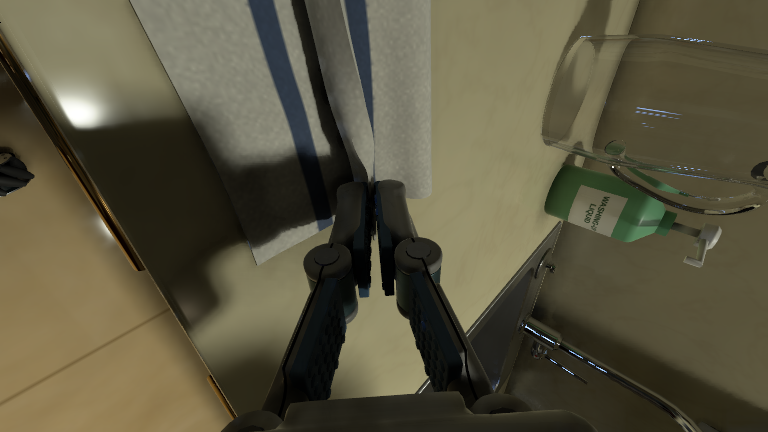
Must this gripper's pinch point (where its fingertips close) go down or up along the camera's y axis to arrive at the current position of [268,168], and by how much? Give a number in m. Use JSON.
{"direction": "up", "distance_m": 0.021}

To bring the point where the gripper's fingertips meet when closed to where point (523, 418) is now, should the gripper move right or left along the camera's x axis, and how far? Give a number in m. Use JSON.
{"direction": "right", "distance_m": 0.026}

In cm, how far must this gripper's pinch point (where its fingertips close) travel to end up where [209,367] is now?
9.5

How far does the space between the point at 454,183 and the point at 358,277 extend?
0.499 ft

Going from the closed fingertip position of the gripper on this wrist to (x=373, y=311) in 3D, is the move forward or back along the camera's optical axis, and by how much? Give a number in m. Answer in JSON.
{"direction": "forward", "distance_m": 0.091}

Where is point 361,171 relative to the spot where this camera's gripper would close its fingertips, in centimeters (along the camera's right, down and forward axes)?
(-0.5, -2.2, 0.5)

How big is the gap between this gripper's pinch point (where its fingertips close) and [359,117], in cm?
4.2

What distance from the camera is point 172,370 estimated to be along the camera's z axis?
3.846ft

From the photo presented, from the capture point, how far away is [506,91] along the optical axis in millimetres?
250

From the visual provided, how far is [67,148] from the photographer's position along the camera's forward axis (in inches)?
6.12

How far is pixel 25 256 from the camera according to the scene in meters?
0.769

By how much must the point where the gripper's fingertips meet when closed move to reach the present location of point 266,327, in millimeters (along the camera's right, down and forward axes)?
(-52, 51, 20)

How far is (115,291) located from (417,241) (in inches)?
45.73

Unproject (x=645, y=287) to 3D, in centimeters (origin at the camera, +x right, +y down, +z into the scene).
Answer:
(47.5, 13.0, 59.4)

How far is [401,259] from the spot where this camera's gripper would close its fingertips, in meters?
0.040

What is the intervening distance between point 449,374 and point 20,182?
941 mm

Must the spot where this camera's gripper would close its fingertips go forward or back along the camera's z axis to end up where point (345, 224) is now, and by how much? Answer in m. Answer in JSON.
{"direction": "back", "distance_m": 0.021}

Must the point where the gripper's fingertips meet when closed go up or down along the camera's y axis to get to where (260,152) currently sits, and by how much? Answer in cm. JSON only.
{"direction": "up", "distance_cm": 2.6}

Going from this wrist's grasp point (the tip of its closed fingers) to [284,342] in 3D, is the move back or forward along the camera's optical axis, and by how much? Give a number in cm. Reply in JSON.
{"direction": "forward", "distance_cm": 3.4}

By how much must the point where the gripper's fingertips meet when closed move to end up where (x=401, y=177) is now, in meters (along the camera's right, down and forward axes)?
(0.014, -0.024, 0.041)
